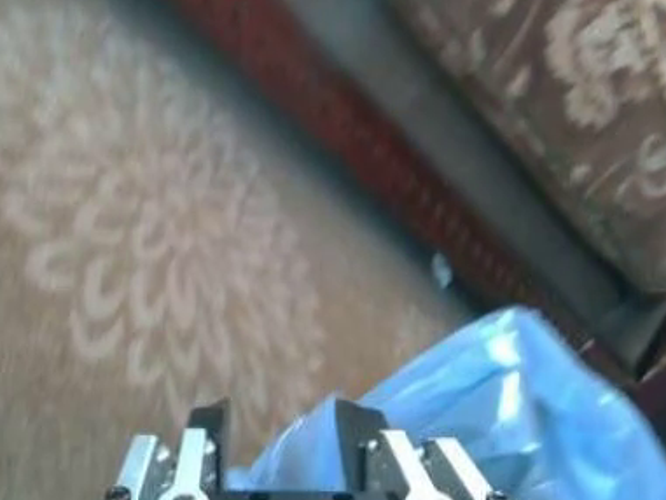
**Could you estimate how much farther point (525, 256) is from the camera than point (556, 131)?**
My estimate is 28.4 cm.

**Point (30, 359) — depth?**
37.3 cm.

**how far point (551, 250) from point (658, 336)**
About 38.7 cm.

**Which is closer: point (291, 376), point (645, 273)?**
Point (291, 376) is closer to the camera.

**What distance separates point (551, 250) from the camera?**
Point (551, 250) sits about 109.4 cm away.

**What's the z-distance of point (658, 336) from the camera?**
Point (658, 336) sits about 130.8 cm away.

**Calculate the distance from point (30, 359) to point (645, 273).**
I'd say 102.6 cm.

